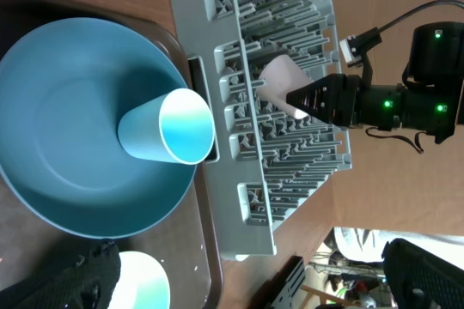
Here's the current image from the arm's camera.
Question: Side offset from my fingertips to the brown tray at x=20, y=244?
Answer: left: 0.192 m

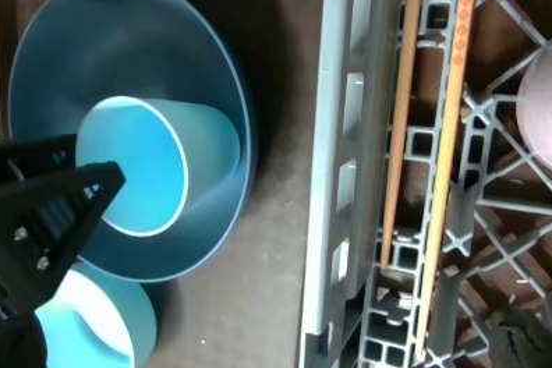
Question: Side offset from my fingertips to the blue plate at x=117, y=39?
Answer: left: 0.103 m

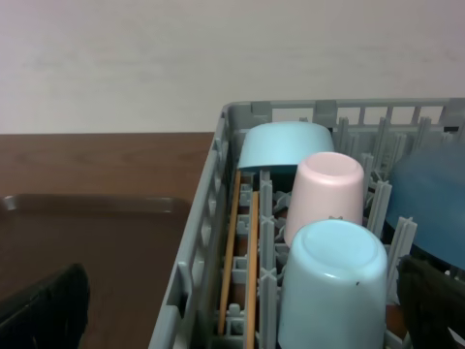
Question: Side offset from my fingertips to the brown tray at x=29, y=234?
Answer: left: 0.253 m

